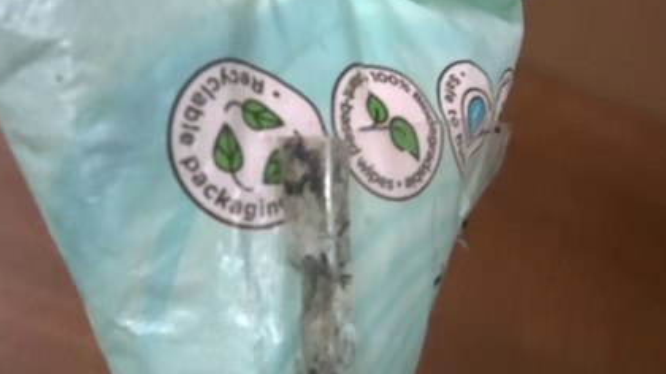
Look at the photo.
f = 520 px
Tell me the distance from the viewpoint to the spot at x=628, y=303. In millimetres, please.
307
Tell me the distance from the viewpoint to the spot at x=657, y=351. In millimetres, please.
298
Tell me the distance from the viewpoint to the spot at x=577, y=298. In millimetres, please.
296
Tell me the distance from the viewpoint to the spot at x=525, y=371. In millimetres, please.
265
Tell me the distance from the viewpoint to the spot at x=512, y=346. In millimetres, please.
269
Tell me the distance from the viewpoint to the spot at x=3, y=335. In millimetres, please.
195
